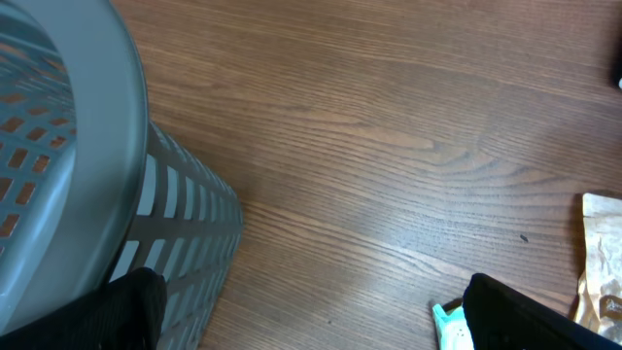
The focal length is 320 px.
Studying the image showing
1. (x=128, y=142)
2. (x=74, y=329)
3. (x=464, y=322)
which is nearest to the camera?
(x=74, y=329)

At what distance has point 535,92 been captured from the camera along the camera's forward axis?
353mm

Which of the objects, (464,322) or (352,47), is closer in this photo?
(464,322)

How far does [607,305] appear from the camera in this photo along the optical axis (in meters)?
0.290

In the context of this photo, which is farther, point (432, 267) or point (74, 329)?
point (432, 267)

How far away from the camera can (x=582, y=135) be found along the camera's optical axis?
1.112ft

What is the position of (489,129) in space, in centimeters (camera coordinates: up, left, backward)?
(5.2, -19.7, -35.0)

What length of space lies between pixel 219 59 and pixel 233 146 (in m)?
0.117

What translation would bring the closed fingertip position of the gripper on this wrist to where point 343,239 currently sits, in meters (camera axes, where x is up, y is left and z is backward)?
(-0.035, -0.034, -0.248)

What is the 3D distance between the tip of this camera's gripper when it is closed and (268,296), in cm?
26.8

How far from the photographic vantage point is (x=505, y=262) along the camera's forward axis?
0.324m

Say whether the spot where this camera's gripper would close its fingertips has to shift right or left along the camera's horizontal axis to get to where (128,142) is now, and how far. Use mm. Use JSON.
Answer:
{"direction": "left", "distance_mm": 48}

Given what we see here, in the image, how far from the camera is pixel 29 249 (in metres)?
0.307

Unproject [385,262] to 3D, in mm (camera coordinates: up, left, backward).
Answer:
(-92, -77, -335)

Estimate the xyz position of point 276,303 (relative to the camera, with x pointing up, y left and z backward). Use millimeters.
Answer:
(-137, 39, -339)

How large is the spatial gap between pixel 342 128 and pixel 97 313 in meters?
0.320

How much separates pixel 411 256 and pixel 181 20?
16.20 inches

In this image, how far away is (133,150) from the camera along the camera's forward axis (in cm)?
8.4

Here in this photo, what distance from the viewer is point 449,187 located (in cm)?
34.3

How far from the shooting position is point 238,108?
0.384 metres

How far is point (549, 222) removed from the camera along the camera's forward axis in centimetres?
32.6

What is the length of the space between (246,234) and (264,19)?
0.890ft

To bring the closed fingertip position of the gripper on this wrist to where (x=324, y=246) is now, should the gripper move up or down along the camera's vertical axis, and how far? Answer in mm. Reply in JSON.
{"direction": "down", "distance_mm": 43}

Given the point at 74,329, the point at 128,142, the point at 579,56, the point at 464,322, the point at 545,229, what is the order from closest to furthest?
1. the point at 74,329
2. the point at 128,142
3. the point at 464,322
4. the point at 545,229
5. the point at 579,56

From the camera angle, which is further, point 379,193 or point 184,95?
point 184,95

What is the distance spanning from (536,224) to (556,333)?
1.064 feet

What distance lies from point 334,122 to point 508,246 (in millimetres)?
229
